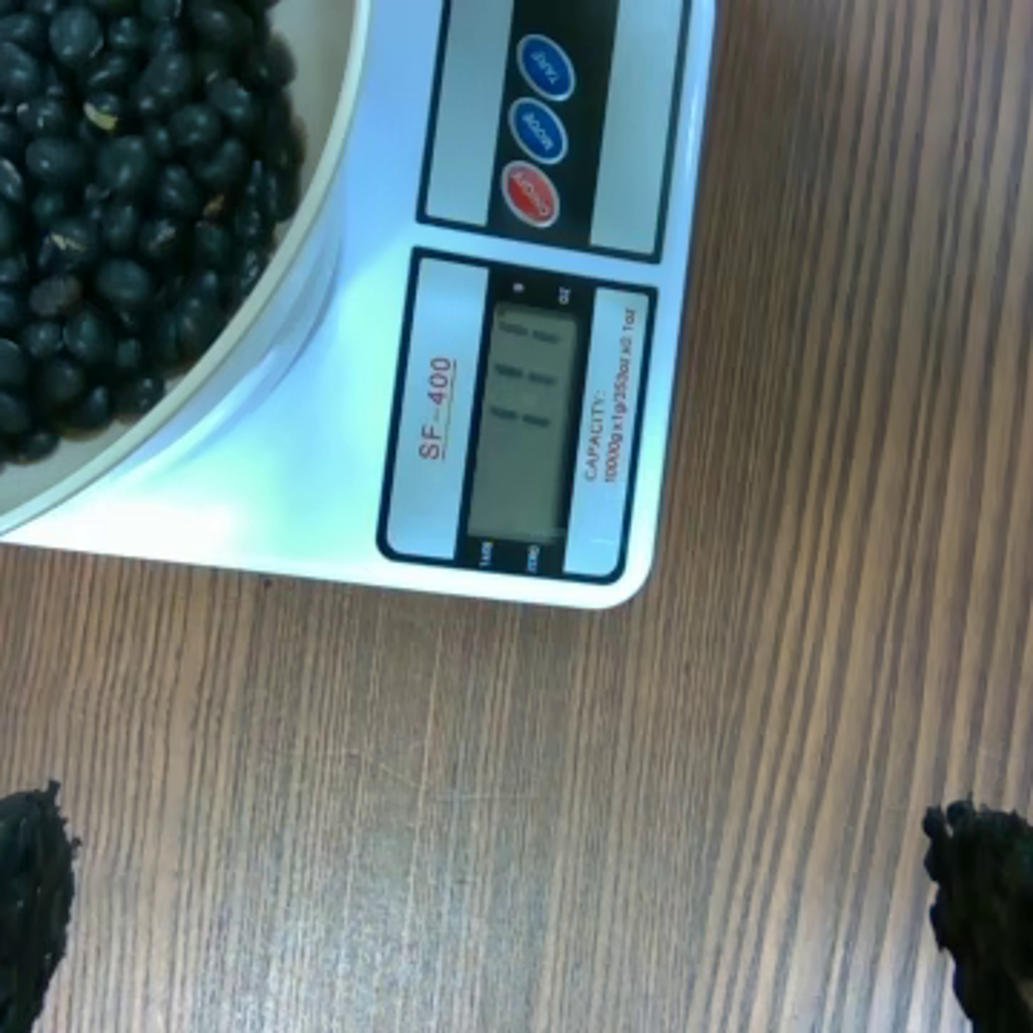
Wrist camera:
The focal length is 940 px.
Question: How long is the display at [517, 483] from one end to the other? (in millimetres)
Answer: It's about 52 millimetres long.

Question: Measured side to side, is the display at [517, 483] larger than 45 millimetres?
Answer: Nope

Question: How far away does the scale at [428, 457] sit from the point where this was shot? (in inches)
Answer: Close to 7.9 inches.

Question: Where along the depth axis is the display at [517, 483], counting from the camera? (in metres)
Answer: It's roughly 0.205 metres from the lens.

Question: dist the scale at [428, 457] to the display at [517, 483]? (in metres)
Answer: About 0.020 metres.

